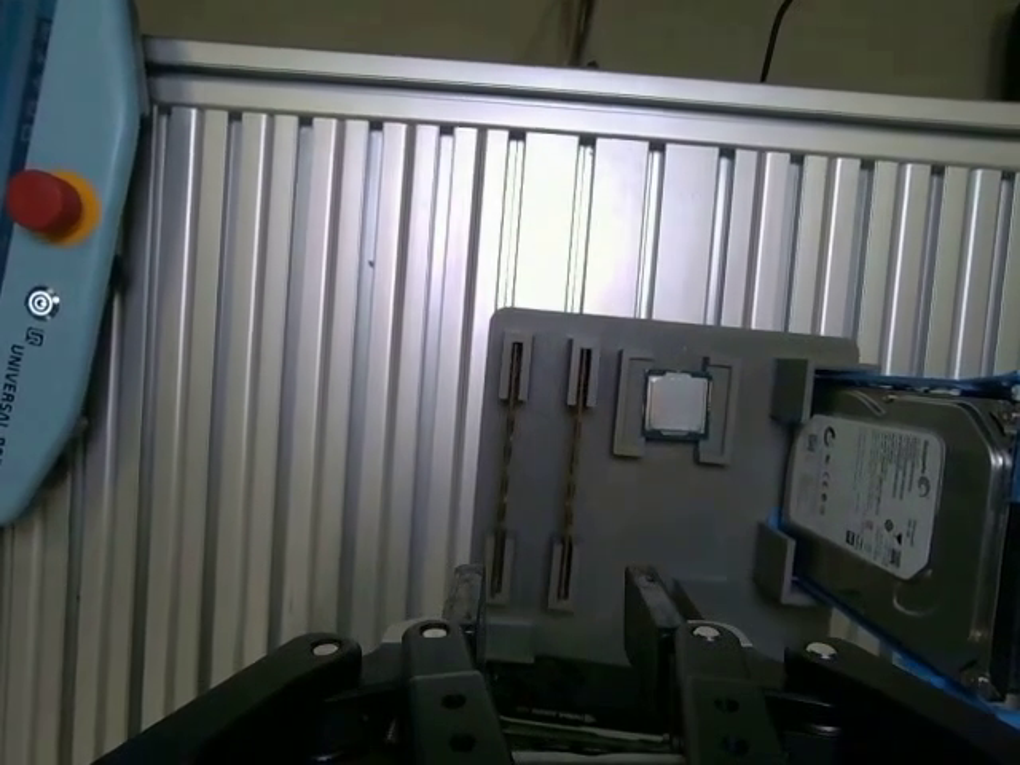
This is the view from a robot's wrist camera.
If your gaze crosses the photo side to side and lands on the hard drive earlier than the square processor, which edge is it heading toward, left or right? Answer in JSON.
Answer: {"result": "left"}
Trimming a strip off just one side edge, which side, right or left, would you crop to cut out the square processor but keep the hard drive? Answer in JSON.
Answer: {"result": "left"}
